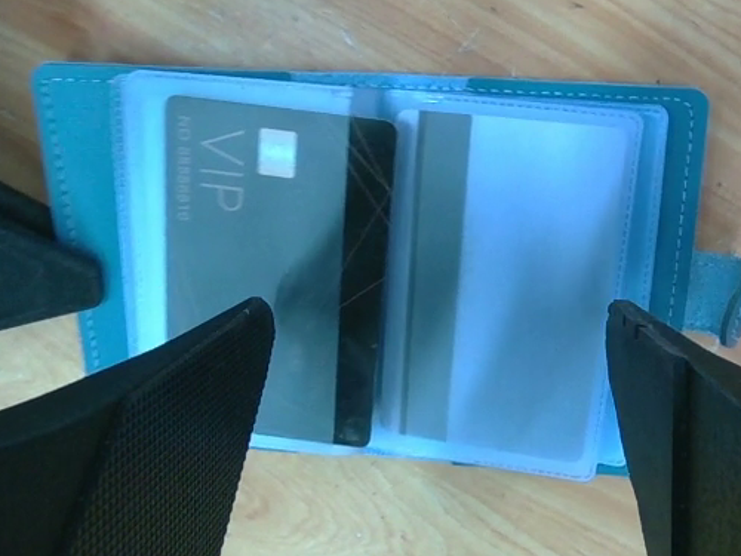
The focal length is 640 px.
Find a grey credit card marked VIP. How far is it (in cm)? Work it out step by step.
Location: (279, 172)
Edges: (166, 263), (381, 279)
Span in the image = sqrt((381 - 166)^2 + (279 - 263)^2) = 216 px
Actual span: about 5.2 cm
Distance = focal length * actual span / span in the image = 640 * 5.2 / 216 = 15.4 cm
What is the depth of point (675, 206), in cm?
15.5
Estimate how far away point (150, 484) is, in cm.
9.1
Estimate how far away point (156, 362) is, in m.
0.101
